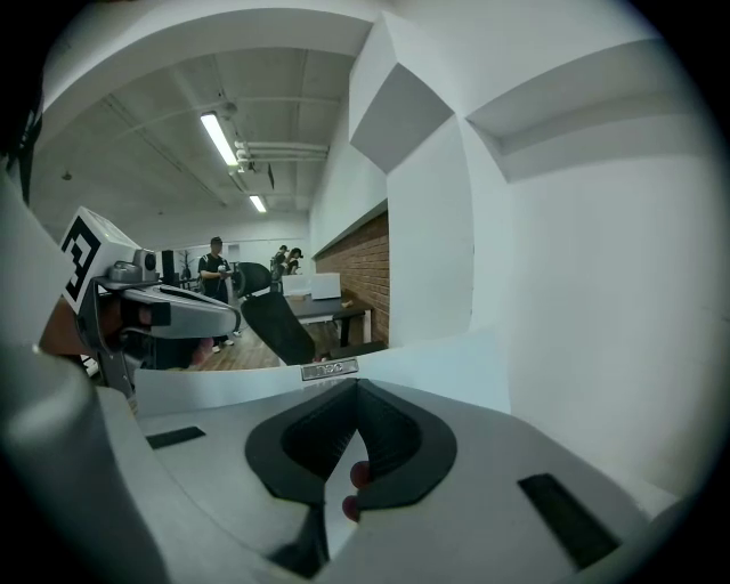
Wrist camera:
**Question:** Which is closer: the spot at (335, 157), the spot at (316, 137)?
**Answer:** Pretty sure it's the spot at (335, 157).

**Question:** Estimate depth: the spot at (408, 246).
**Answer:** Its depth is about 1.9 ft.

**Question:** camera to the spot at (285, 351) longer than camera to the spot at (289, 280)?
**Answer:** no

